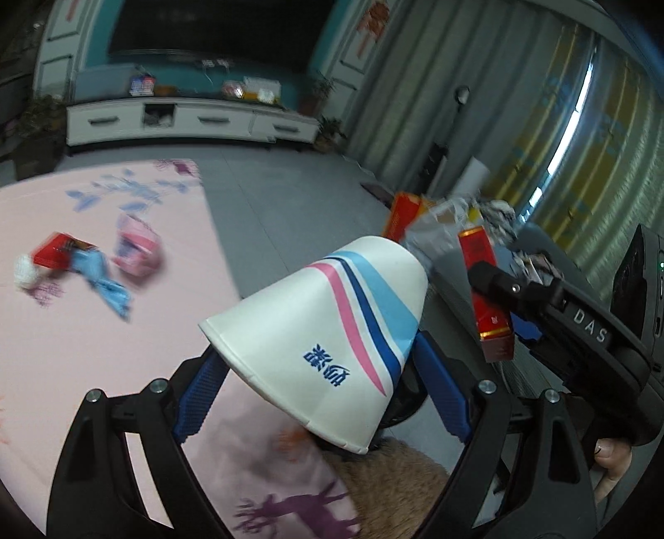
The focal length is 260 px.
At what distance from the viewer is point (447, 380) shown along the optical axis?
77 mm

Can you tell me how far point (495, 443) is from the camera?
0.043 meters

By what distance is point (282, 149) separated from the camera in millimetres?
2031

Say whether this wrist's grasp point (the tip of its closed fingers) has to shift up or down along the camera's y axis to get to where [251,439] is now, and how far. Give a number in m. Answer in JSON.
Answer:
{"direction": "down", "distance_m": 0.112}

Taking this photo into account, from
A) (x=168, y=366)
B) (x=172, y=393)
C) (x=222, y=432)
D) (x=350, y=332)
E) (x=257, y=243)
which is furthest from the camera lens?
(x=257, y=243)

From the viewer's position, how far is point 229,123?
1551mm

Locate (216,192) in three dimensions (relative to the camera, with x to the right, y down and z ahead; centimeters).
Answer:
(-54.8, -38.4, 118.9)

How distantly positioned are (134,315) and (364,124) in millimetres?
2647

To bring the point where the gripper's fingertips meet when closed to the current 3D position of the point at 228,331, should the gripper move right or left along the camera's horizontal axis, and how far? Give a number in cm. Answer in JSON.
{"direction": "left", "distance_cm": 3.1}

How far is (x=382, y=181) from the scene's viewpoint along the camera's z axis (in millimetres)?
2272

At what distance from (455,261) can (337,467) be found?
0.618 metres

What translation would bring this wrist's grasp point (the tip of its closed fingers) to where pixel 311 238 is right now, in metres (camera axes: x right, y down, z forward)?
(-0.056, -0.168, 1.042)

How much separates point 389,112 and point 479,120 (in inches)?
36.16

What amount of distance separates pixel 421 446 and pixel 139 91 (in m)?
2.313

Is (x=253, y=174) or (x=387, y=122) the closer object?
(x=253, y=174)

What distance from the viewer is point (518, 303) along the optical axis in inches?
4.06

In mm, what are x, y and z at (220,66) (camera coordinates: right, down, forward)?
(-776, -1520, 1361)

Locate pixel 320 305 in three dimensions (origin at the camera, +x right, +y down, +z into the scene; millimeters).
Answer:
(-1, 14, 94)

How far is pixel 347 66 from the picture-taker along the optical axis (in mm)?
1867

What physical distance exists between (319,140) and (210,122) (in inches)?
43.29

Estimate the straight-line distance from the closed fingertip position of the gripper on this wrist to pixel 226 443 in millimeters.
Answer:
141

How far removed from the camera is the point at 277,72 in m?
1.634

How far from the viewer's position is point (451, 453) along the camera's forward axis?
575 millimetres

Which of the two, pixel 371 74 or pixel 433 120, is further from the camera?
pixel 371 74

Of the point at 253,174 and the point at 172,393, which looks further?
the point at 253,174

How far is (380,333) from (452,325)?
0.681 m

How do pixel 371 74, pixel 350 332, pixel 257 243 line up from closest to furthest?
pixel 350 332 → pixel 257 243 → pixel 371 74
